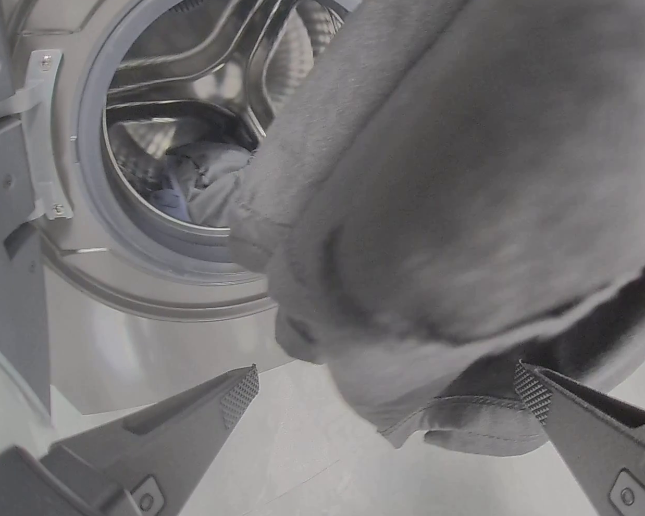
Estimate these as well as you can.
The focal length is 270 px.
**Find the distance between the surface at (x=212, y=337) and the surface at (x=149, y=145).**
34.9 centimetres

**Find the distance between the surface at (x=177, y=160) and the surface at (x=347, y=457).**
61.3 centimetres

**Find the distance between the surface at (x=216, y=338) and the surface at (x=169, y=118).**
37.0 centimetres

